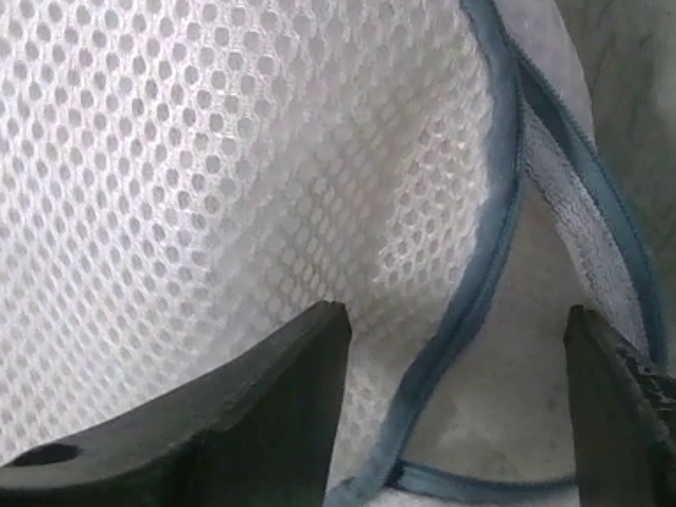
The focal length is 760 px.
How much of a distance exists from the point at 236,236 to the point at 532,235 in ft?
0.184

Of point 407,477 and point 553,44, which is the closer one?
point 553,44

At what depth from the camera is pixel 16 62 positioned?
156mm

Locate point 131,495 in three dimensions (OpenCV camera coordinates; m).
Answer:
(-0.016, 0.020, 0.066)

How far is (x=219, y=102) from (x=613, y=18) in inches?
3.00

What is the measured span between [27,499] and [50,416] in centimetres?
13.6

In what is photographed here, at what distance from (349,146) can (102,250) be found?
5.6 centimetres

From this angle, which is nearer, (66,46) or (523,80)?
(523,80)

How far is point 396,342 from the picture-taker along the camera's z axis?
5.91 inches

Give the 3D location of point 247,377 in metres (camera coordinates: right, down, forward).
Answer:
(-0.012, 0.017, 0.107)

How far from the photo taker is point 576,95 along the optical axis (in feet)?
0.421

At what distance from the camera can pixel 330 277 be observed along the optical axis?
0.147 m

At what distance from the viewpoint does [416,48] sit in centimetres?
12.8

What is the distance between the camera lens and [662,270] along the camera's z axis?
14.7cm

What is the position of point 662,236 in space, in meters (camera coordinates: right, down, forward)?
(0.066, -0.003, 0.145)

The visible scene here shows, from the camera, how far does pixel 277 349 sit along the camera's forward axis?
0.119 meters

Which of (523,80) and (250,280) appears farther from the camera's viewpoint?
(250,280)

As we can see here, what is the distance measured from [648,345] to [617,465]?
0.052m

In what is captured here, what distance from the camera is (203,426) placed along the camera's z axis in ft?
0.295

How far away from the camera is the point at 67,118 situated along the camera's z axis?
155mm
